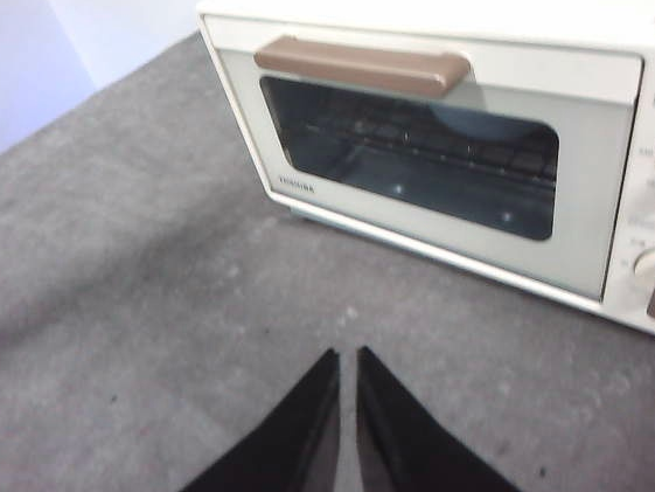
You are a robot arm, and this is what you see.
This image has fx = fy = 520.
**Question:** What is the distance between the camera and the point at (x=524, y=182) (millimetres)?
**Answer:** 304

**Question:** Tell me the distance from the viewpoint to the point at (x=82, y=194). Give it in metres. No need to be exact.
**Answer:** 0.62

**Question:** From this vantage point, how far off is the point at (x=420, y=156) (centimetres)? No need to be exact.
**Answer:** 34

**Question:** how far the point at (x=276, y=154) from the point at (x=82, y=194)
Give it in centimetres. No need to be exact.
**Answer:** 30

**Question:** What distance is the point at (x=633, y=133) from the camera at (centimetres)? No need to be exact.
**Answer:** 24

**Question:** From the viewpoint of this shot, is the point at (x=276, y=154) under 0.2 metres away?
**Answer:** No.

